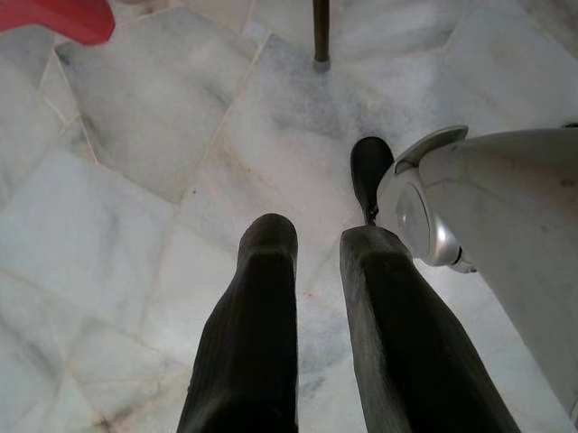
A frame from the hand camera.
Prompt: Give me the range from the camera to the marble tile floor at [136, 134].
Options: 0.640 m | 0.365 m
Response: 0.640 m

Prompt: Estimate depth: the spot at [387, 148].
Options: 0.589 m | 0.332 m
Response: 0.589 m

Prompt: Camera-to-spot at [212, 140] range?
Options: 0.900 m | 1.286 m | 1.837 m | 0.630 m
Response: 0.630 m

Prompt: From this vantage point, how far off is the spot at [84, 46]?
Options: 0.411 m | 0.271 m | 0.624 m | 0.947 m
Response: 0.624 m

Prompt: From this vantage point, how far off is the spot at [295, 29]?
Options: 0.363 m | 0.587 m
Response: 0.587 m

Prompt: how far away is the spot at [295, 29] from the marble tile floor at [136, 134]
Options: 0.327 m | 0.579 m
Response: 0.327 m

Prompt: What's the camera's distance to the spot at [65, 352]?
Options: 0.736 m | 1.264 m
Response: 0.736 m

